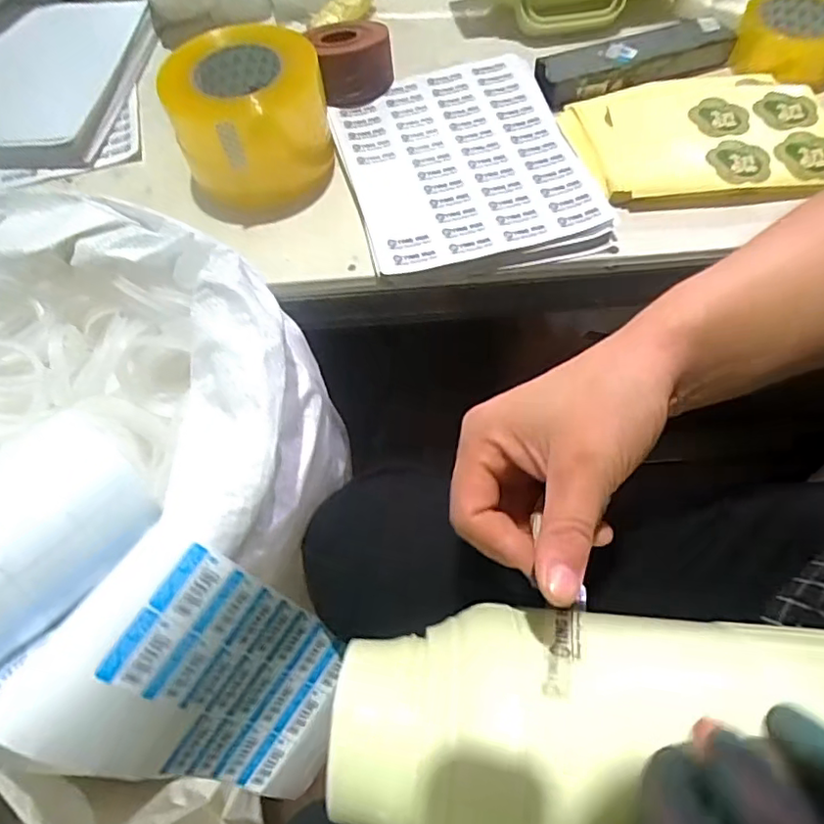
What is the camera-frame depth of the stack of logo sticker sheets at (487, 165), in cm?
56.2
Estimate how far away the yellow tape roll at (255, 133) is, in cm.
55.8
